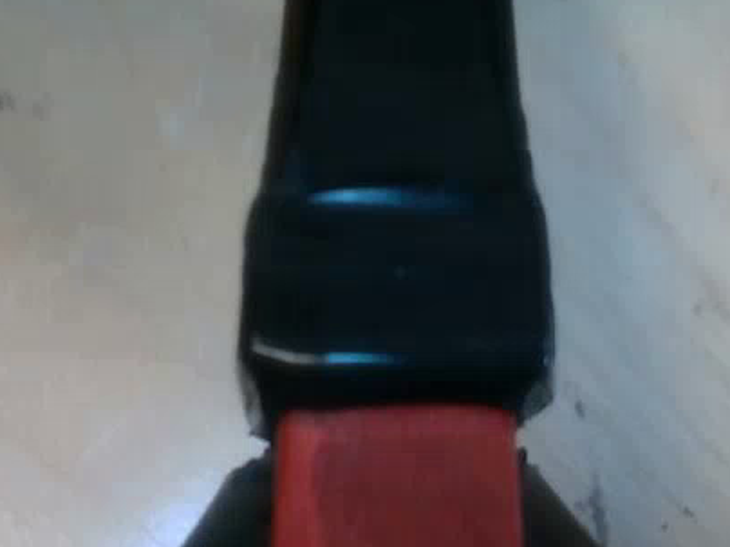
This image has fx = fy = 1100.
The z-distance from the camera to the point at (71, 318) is 18.4 centimeters.
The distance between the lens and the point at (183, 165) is 19.4 centimeters.
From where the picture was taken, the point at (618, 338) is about 18.7 centimeters away.
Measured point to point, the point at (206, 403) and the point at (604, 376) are 6.6 centimeters apart.
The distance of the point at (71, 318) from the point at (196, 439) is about 2.9 centimeters.
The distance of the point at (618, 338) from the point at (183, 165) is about 8.1 centimeters.
